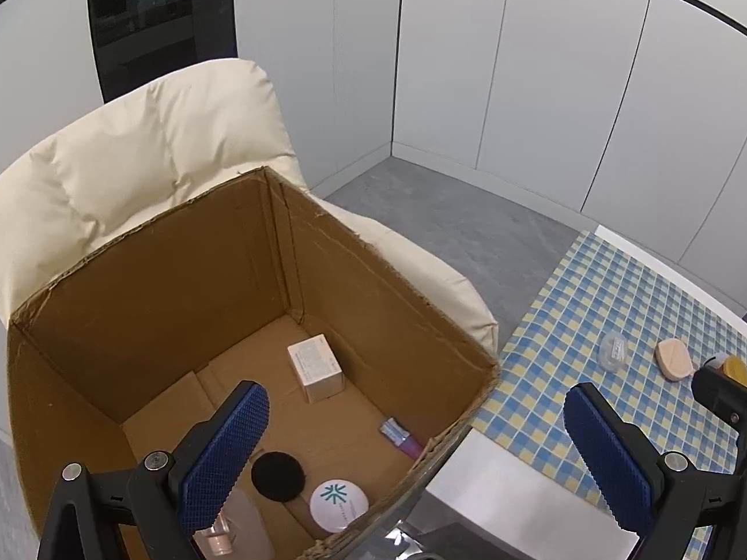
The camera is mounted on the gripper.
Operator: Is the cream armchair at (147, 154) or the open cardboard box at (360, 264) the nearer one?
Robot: the open cardboard box
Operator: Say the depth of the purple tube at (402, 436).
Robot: ~34.5 centimetres
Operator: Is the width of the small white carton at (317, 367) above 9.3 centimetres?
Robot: no
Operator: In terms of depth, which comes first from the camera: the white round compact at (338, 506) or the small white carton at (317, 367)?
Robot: the white round compact
